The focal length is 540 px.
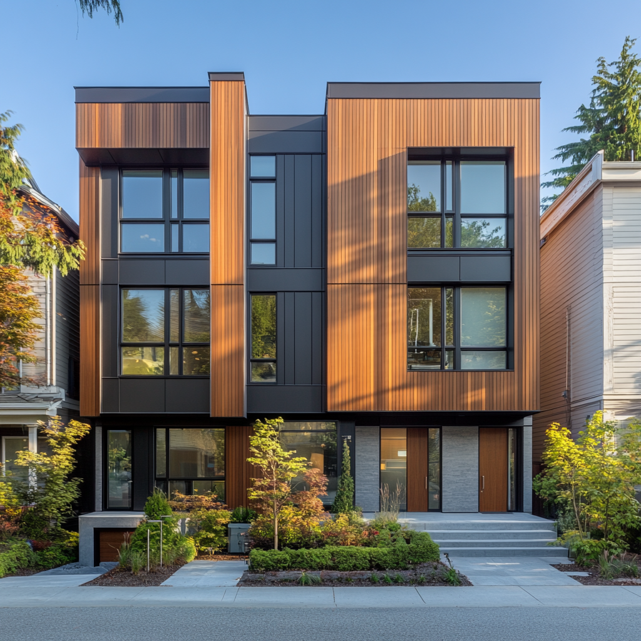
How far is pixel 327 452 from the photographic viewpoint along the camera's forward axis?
14.0m

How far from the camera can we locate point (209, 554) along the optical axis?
12.1 m

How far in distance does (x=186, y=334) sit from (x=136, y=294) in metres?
1.66

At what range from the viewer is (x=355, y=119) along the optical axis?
13.7 meters

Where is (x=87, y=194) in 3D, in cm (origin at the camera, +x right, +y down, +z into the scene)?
(-596, -322, 1391)

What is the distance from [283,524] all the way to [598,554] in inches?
238

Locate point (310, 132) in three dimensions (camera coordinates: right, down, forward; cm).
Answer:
(-27, -493, 1429)

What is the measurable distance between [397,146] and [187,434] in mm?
9096

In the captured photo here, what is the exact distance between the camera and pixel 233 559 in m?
11.7

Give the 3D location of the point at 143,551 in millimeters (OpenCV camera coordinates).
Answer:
(-3365, 4386, 10328)

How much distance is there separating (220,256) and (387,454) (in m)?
6.71

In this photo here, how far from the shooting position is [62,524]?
13.7 m

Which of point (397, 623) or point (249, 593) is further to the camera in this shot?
point (249, 593)

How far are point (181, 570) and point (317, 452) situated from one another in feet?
15.1

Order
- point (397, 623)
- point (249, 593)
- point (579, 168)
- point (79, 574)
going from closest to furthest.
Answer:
point (397, 623) < point (249, 593) < point (79, 574) < point (579, 168)

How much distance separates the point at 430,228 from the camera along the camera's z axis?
13.8 meters

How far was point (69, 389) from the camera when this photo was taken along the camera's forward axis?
15.0m

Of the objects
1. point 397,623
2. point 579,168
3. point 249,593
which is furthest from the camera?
point 579,168

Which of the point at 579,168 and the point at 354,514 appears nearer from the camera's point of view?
the point at 354,514

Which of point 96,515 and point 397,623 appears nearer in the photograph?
point 397,623

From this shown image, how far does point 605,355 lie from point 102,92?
1396 centimetres

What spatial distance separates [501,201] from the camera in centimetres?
1386

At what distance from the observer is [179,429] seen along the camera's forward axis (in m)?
14.1
